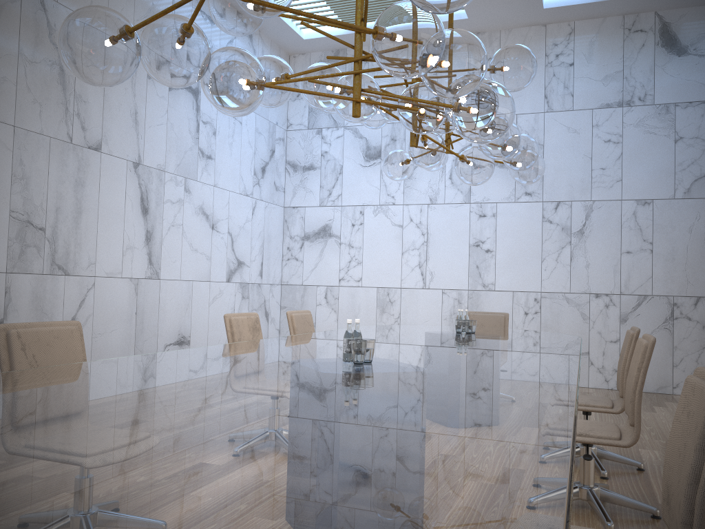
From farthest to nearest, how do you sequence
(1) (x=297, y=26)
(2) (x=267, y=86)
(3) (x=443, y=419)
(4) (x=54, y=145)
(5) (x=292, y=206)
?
(5) (x=292, y=206)
(1) (x=297, y=26)
(4) (x=54, y=145)
(2) (x=267, y=86)
(3) (x=443, y=419)

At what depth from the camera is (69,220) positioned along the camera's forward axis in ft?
19.0

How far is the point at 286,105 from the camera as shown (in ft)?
32.5

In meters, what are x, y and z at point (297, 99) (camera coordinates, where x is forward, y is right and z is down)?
(9.88, -0.89, -2.67)

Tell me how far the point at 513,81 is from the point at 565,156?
16.8 ft

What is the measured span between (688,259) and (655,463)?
4181 mm

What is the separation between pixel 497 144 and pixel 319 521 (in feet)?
11.3

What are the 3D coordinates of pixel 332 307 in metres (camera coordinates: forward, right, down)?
(9.48, -0.32, 0.67)

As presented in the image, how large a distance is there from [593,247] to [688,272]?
1171 mm

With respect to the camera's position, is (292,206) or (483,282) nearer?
(483,282)

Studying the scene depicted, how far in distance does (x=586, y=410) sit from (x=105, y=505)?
3835 mm

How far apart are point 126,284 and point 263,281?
2.96 m

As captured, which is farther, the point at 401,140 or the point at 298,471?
the point at 401,140

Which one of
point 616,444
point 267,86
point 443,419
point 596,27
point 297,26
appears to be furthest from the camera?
point 297,26

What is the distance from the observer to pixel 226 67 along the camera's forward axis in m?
2.58

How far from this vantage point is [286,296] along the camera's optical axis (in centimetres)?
977

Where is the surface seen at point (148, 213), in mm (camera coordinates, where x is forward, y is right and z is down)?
(6810, -2277, -572)

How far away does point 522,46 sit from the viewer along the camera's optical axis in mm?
3637

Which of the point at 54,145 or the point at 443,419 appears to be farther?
the point at 54,145

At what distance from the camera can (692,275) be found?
25.4ft

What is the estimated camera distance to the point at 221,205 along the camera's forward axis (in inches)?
322

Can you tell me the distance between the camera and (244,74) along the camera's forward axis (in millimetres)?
2598

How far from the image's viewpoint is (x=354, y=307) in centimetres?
935
